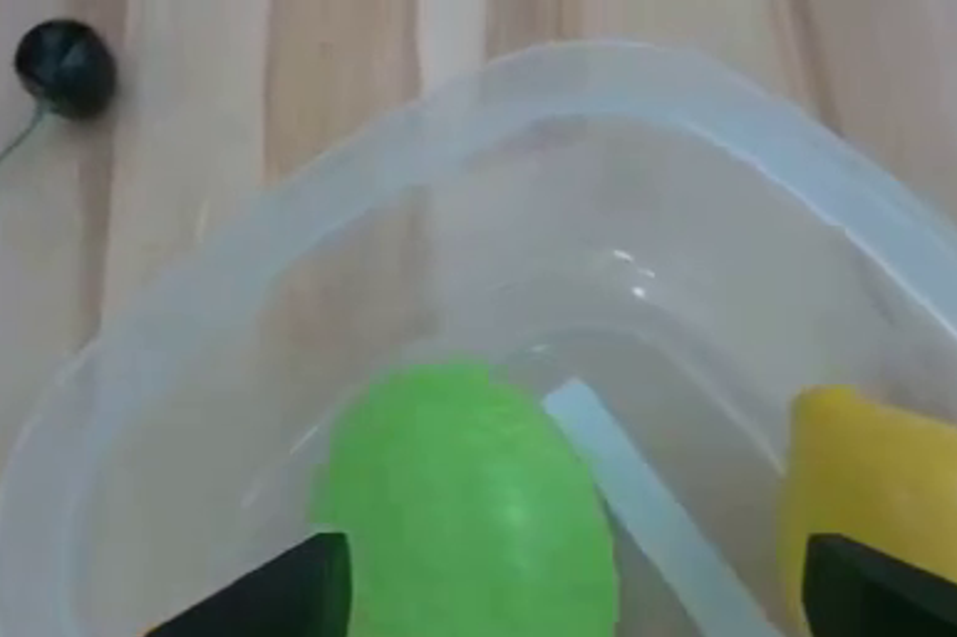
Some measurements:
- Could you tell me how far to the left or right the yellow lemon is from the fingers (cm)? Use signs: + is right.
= 5.2
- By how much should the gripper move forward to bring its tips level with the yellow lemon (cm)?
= 1.6
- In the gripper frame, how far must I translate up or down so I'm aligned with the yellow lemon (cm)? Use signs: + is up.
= 0.1
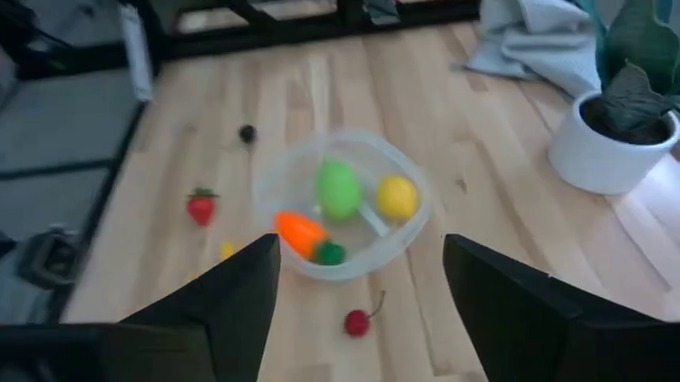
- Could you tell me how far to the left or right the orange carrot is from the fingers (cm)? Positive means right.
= -5.0
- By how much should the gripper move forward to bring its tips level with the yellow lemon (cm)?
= 24.0
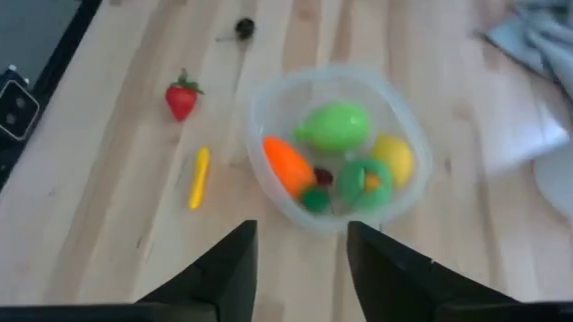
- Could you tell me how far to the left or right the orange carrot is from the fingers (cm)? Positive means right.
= -0.3
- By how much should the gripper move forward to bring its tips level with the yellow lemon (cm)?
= 21.3
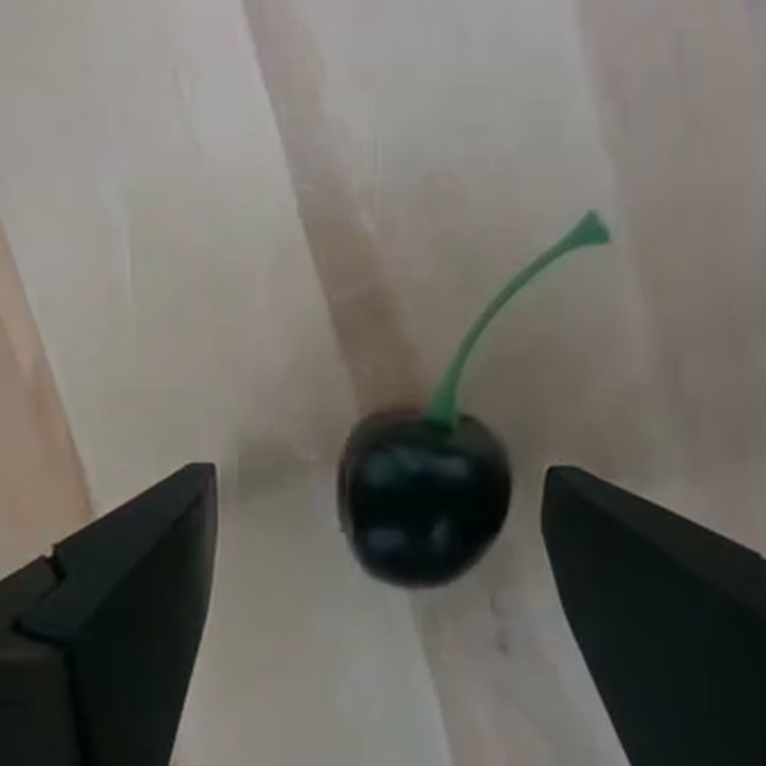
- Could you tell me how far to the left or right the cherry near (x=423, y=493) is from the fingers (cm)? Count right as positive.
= 0.7
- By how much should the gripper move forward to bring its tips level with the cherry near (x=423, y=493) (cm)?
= 0.6
